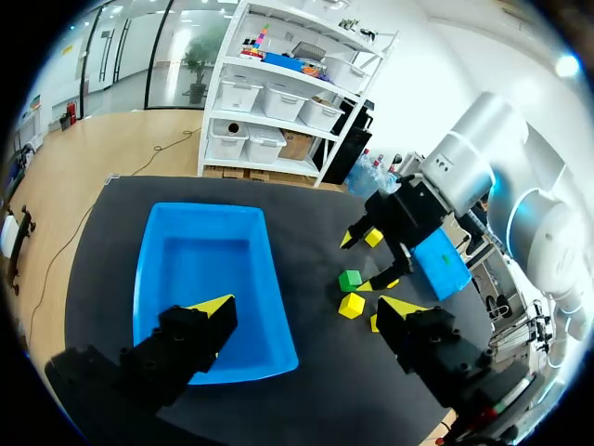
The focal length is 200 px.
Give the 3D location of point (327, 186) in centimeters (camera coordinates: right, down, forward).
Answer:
(22.3, -43.0, 202.3)

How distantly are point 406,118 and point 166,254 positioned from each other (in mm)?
2646

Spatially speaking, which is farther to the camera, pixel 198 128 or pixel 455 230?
pixel 198 128

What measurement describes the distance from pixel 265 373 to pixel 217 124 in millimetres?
1528

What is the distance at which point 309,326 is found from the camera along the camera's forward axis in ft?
0.895

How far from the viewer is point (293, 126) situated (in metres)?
1.351

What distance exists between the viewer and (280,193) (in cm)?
45.4

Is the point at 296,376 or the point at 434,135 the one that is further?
the point at 434,135

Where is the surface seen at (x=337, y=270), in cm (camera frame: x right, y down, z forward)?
(6.1, 8.4, 36.9)

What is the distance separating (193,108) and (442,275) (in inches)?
127.96

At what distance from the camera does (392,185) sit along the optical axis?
1747mm

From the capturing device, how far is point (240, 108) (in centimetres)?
116.1

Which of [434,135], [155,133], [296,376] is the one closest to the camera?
[296,376]

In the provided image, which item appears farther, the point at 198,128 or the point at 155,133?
the point at 198,128

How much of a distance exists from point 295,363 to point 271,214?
0.293m

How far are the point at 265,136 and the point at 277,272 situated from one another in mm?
1393

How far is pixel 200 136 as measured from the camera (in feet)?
5.813

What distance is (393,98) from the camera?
1.703 m

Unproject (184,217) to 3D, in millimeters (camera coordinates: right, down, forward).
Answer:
(-180, -14, 249)

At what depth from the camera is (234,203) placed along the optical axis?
0.377 metres

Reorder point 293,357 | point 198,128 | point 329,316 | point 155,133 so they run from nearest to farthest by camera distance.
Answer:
1. point 293,357
2. point 329,316
3. point 155,133
4. point 198,128

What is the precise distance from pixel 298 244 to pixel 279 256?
0.050 meters

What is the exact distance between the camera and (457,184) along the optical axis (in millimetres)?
182
